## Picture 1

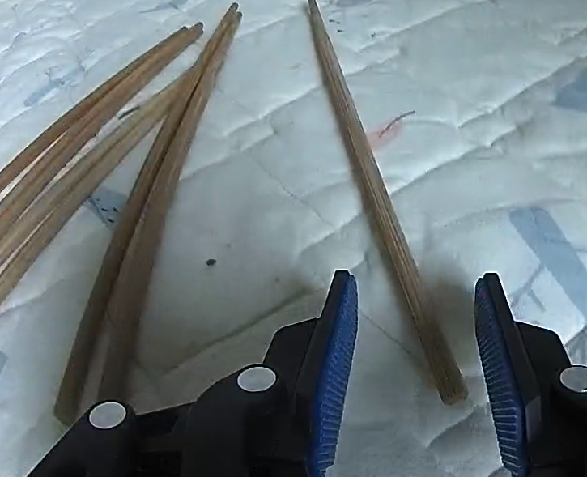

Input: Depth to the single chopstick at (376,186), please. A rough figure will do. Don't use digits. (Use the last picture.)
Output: seven inches
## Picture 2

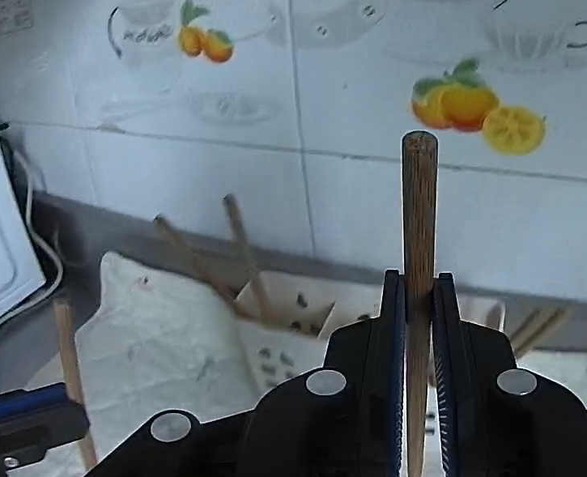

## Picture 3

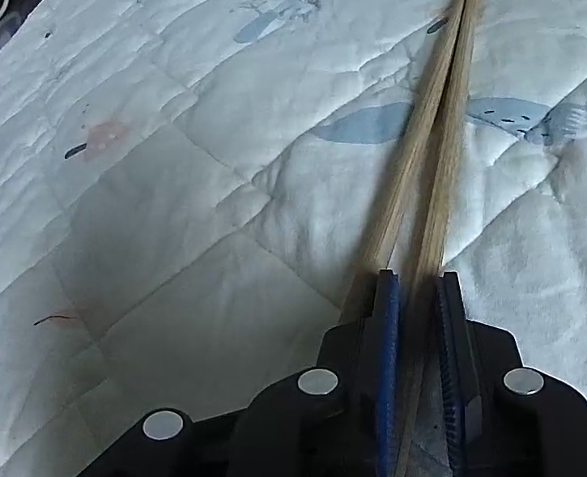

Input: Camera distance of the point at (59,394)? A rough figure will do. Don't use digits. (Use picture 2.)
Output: seven inches
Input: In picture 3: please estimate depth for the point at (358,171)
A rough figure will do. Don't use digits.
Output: six inches
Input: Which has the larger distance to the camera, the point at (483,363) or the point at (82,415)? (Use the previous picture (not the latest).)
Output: the point at (82,415)
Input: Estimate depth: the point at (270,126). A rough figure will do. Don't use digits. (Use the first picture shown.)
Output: eight inches
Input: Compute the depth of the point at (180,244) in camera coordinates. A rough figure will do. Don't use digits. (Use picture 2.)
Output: twenty-one inches
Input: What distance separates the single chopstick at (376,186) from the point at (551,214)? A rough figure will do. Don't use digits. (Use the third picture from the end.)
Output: two inches
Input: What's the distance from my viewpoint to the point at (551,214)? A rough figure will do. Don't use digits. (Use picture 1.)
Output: six inches
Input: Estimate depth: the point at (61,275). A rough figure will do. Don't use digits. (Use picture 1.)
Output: seven inches
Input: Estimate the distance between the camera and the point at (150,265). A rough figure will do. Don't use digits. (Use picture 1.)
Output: seven inches
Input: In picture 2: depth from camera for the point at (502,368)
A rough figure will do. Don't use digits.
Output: three inches
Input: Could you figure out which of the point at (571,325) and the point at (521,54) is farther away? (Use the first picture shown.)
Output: the point at (521,54)
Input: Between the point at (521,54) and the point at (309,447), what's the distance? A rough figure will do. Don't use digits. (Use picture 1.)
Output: eight inches
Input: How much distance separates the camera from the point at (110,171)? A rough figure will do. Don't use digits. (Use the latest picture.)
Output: eight inches
